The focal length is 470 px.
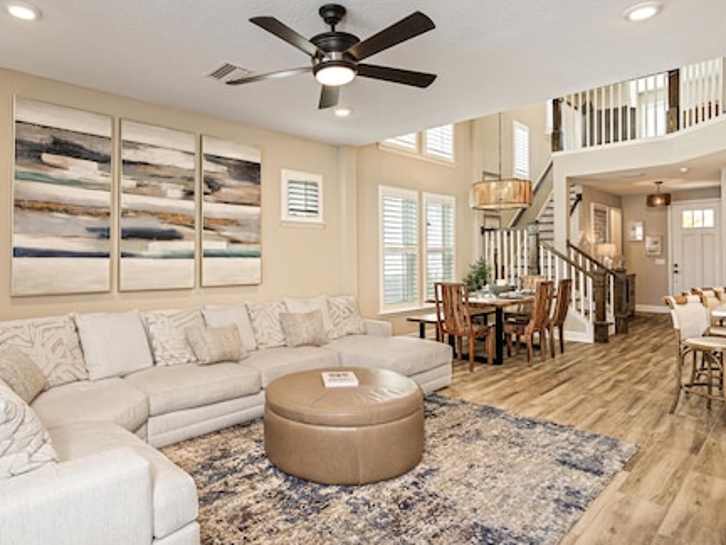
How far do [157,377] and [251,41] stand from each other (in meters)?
2.48

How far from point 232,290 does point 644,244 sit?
30.6ft

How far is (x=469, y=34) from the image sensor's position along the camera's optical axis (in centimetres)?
302

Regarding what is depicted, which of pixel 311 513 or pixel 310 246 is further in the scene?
pixel 310 246

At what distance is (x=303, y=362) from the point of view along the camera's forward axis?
4137 mm

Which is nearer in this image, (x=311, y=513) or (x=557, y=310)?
(x=311, y=513)

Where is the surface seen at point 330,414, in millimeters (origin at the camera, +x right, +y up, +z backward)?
(-201, -824, -2764)

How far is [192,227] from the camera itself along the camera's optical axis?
4.50 m

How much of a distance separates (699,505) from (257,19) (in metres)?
3.43

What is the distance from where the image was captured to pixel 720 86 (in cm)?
648

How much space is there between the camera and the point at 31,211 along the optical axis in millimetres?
3470

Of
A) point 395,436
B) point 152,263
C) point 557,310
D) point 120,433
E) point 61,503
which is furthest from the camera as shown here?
point 557,310

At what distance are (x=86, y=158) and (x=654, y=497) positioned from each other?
15.2 ft

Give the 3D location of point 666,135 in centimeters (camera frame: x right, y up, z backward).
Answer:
(430, 197, -698)

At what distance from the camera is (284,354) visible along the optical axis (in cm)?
430

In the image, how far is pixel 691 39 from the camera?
3.21 m

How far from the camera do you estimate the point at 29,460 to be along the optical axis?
5.71 feet

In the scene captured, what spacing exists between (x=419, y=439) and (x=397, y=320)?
151 inches

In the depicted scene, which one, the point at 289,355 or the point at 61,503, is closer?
the point at 61,503

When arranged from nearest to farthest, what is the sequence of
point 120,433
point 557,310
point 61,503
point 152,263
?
point 61,503, point 120,433, point 152,263, point 557,310

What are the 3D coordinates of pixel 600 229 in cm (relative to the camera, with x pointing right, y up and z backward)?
(471, 88, -973)

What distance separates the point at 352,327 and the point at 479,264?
3.21m

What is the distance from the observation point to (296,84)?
12.5ft
